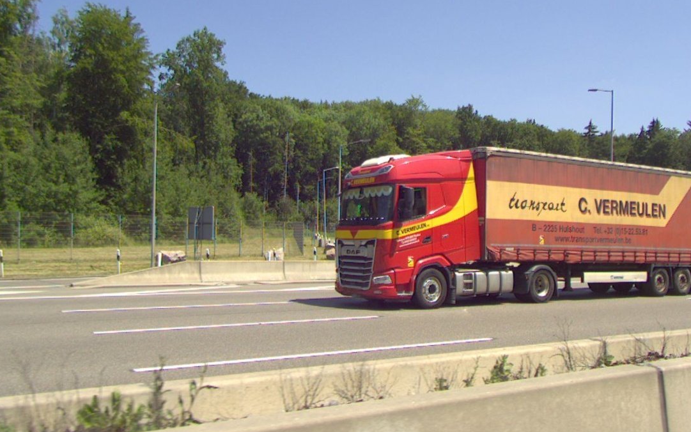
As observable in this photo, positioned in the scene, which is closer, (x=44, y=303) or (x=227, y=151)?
(x=44, y=303)

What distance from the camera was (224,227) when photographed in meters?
66.0

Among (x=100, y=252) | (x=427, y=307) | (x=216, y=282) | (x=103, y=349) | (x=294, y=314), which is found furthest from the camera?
(x=100, y=252)

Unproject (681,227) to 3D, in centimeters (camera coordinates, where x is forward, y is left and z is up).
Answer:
(2159, -1118, -40)

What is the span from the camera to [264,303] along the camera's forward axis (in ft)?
47.8

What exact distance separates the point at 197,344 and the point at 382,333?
3137 mm

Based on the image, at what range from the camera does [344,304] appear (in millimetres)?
14728

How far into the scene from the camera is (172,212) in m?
55.7

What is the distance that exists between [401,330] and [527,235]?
26.0 ft

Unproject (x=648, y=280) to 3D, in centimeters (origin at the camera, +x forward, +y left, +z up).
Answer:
(2418, -1135, -233)

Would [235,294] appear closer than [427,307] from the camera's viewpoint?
No

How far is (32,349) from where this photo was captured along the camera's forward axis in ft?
27.2

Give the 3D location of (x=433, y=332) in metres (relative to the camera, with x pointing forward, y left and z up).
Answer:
(10.64, -1.46, -1.90)

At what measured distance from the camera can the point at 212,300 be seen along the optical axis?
1542cm

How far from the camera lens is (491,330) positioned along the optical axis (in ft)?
36.3

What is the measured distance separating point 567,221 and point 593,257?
82.4 inches

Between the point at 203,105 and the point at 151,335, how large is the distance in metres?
64.0

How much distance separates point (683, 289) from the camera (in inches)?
854

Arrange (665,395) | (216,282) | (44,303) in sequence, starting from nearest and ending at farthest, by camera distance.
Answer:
(665,395) → (44,303) → (216,282)

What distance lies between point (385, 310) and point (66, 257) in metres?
23.0

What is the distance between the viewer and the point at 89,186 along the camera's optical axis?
47492 millimetres

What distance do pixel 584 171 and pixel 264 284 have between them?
10.5 meters
